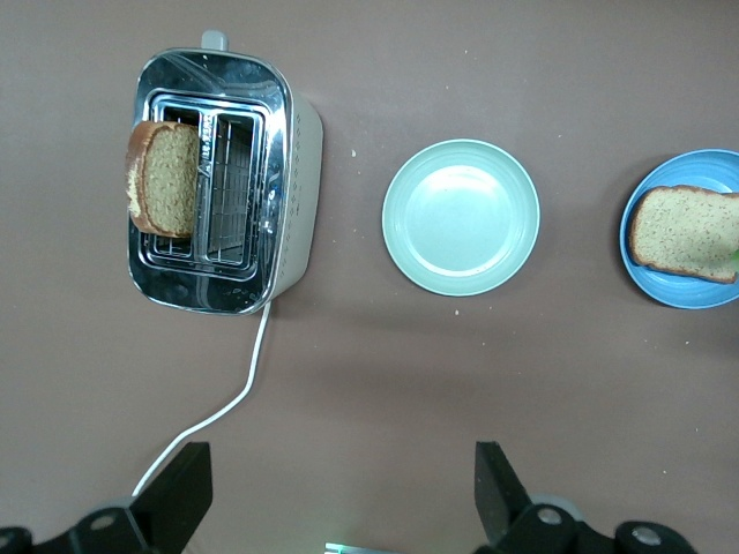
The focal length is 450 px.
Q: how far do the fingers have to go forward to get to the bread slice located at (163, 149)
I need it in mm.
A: 247
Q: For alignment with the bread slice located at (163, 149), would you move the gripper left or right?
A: left
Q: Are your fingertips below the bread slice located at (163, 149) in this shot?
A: yes
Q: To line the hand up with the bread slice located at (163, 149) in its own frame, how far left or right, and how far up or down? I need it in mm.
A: left: 177, then up: 159
